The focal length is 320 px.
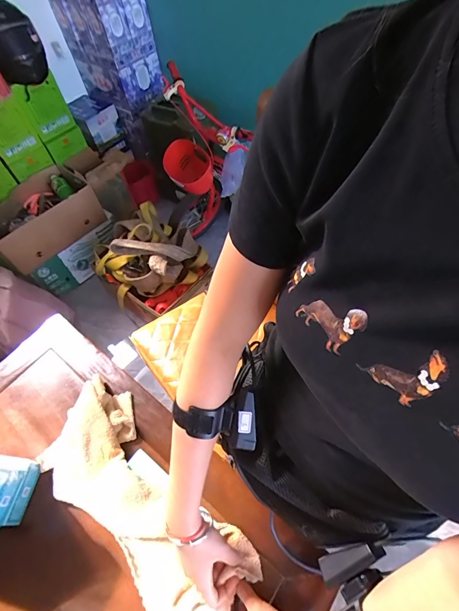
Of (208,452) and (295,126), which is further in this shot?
(208,452)

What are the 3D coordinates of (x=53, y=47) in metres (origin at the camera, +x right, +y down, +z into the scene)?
(-0.860, -1.264, 1.574)

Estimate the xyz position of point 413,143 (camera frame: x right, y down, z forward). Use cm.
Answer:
(9.2, -8.1, 16.0)

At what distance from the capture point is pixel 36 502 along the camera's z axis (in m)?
0.557

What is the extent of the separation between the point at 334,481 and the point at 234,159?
1151 millimetres

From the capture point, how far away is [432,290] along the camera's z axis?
0.170 metres

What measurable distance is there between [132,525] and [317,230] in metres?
0.498

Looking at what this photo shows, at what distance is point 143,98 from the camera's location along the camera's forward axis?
1692 mm

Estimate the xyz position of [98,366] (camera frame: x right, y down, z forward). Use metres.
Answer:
(-0.281, 0.132, 0.692)

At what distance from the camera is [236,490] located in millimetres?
532

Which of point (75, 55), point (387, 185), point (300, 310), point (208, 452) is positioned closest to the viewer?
point (387, 185)

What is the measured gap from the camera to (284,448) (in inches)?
14.80

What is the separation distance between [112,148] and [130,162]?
16.5cm

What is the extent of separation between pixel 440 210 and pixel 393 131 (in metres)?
0.048

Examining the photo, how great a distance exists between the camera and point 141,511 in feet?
1.584

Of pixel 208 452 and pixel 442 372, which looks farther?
pixel 208 452

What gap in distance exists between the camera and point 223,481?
0.537m

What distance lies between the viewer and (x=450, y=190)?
0.153 metres

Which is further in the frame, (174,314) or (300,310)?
(174,314)

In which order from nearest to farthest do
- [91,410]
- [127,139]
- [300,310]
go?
[300,310], [91,410], [127,139]

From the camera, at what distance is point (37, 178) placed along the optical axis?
64.86 inches

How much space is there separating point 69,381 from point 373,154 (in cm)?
68.8

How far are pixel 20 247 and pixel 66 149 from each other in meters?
0.581
